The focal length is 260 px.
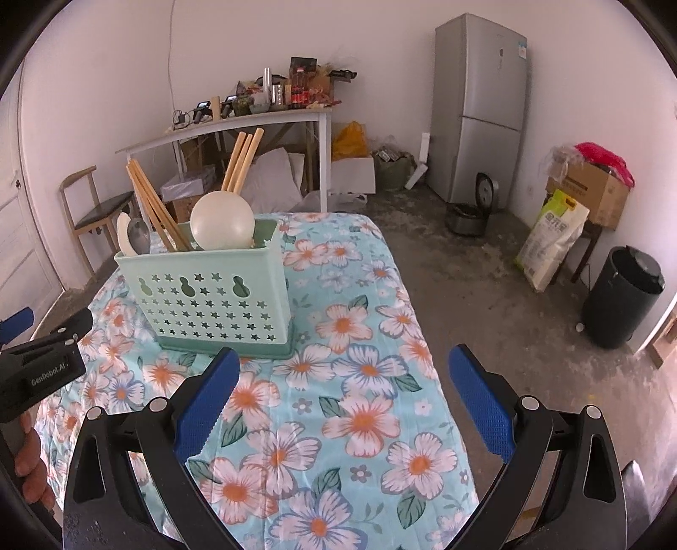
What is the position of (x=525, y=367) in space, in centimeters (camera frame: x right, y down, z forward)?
(69.0, 33.0, 79.0)

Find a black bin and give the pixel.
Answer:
(622,296)

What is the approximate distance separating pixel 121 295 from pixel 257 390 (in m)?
0.32

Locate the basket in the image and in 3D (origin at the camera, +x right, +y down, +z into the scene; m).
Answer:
[211, 301], at (-0.131, 0.020, 0.232)

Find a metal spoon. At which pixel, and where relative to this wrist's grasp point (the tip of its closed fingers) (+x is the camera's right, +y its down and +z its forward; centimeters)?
[139, 237], offset (-24.2, -8.7, 10.4)

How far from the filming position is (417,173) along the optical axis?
208.8cm

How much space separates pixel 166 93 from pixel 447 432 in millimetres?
3031

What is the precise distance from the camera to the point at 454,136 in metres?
1.62

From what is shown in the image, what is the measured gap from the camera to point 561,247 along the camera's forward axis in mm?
948

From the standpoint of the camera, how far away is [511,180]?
172.5 cm

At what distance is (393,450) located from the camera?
0.20m

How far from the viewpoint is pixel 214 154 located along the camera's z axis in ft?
6.01

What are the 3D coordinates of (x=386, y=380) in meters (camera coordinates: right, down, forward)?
(0.042, 0.102, 0.252)

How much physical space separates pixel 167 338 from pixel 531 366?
110.7 centimetres

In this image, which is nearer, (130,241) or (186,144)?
(130,241)

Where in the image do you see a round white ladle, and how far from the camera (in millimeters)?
(222, 222), 202 millimeters

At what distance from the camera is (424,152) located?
2020mm

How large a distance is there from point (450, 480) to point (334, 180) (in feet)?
6.23

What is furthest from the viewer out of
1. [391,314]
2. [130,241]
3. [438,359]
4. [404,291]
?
[438,359]

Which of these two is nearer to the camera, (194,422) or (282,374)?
(194,422)

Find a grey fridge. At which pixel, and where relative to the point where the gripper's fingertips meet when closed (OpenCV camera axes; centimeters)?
(482, 106), offset (98.6, -129.5, 125.5)

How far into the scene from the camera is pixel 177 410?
63mm
